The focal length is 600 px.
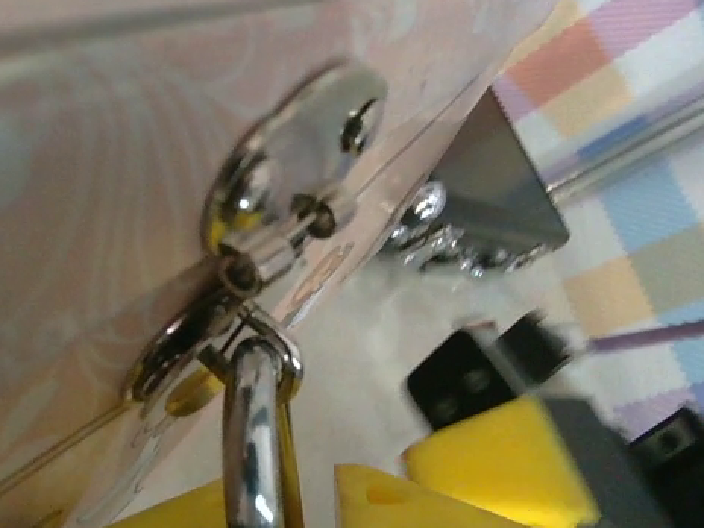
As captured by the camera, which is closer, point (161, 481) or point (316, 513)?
point (161, 481)

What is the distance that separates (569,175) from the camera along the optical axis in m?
0.834

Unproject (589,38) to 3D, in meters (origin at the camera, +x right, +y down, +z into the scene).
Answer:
(0.242, -0.231, 0.632)

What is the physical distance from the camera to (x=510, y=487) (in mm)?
130

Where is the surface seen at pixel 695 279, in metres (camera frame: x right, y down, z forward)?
(0.404, 0.019, 0.735)

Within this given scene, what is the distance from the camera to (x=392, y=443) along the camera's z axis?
0.315 meters

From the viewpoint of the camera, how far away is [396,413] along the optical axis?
0.331 metres

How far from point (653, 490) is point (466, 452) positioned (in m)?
0.071

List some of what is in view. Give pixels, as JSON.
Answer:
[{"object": "hasp", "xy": [295, 166]}]

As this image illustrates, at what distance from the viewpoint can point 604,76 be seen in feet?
2.264

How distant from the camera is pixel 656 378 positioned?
0.728m

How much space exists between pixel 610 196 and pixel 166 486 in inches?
30.05

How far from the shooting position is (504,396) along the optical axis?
0.721ft

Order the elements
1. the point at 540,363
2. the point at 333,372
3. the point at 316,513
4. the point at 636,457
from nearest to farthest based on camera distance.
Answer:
1. the point at 636,457
2. the point at 540,363
3. the point at 316,513
4. the point at 333,372

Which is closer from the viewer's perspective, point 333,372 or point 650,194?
point 333,372

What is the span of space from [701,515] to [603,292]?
2.205ft

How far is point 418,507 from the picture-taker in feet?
0.246
